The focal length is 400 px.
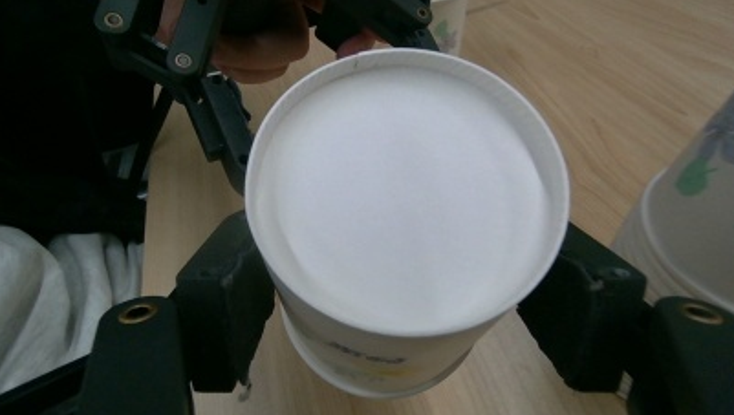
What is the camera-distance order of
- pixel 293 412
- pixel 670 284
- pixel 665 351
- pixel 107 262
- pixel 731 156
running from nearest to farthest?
pixel 665 351 < pixel 731 156 < pixel 670 284 < pixel 293 412 < pixel 107 262

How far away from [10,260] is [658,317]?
32.1cm

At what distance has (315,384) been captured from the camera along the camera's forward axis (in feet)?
0.70

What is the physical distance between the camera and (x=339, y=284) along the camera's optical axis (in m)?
0.07

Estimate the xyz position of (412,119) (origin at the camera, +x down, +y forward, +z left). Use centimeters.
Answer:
(-1.8, 8.2, -0.9)

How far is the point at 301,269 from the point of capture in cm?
7.1

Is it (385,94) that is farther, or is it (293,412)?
(293,412)

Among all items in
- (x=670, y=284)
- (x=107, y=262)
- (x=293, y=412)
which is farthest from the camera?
(x=107, y=262)

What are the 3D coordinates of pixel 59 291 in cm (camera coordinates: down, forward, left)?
(5.5, 25.2, 20.0)

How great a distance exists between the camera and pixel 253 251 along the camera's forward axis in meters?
0.08

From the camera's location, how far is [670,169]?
0.13m

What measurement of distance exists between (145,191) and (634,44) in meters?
0.46

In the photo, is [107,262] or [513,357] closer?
[513,357]

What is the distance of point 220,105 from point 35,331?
202 millimetres

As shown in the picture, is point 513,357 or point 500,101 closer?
point 500,101

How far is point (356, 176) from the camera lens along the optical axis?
0.08m

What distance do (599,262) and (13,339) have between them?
0.30 m

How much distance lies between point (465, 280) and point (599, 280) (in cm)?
2.3

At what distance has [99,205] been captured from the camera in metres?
0.33

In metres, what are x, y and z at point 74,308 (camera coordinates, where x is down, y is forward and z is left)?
(0.069, 0.265, 0.201)

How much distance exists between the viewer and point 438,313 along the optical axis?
0.07 meters

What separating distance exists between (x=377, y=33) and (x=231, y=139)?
0.08 metres

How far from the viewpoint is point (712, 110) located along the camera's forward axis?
11.67 inches
